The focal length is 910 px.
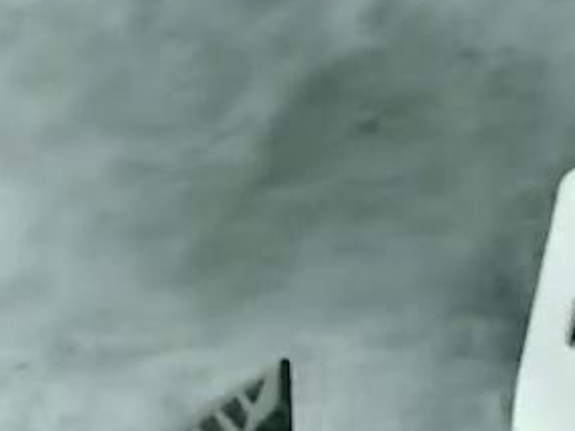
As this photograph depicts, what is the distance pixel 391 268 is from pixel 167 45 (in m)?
0.048

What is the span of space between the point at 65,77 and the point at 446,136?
61mm

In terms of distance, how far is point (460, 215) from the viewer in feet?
0.442

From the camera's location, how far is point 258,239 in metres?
0.146

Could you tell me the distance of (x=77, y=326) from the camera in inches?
6.32

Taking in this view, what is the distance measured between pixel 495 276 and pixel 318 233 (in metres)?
0.028

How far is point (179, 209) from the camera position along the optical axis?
14.9 cm

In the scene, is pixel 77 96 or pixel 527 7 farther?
pixel 77 96

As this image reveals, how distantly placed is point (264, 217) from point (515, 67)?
0.045 meters

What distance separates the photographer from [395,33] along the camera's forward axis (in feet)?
0.427

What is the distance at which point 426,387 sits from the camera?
0.473ft

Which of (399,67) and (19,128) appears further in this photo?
(19,128)

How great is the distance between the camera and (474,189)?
133 mm

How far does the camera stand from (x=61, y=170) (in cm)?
15.3

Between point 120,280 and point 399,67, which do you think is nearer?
point 399,67

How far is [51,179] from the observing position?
15.4cm

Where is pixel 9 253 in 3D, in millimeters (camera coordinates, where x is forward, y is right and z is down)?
(161, -47, 7)

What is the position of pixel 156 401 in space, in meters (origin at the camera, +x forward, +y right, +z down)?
(0.161, -0.022, 0.032)

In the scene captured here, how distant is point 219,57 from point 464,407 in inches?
2.62

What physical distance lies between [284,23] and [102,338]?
0.063 meters

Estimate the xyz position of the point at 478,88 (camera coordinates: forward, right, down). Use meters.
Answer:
(0.129, 0.027, -0.018)
